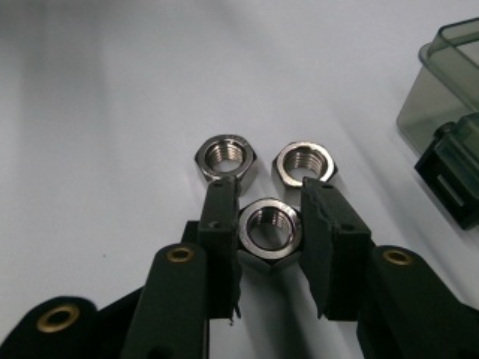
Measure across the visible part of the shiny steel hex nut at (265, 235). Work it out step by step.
Actual size ≈ 1.8 cm
Edges: (254, 255), (285, 203)
Apparent size = √((285 − 254)² + (255 − 203)²) = 61 px
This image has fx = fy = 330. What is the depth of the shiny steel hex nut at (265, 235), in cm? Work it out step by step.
Depth = focal length × actual size / apparent size = 330 × 1.8 / 61 = 9.7 cm
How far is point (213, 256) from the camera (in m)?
0.066
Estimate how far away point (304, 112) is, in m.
0.143
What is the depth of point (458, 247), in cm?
10.6
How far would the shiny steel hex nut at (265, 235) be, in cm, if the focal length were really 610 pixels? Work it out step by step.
Depth = focal length × actual size / apparent size = 610 × 1.8 / 61 = 18.0 cm
